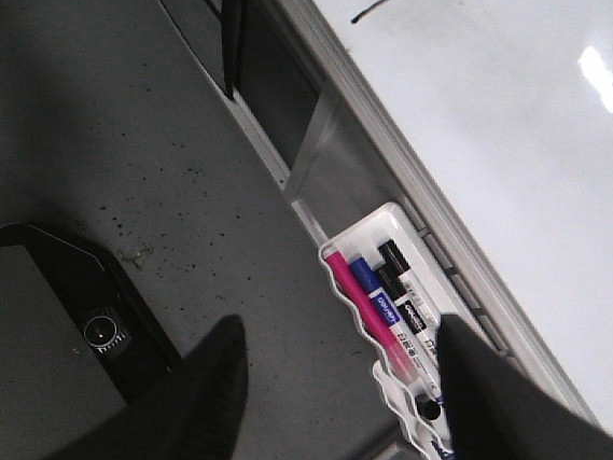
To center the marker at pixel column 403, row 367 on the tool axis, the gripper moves 2 in to the right and 8 in down.
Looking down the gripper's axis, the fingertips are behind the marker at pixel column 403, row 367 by 11 in.
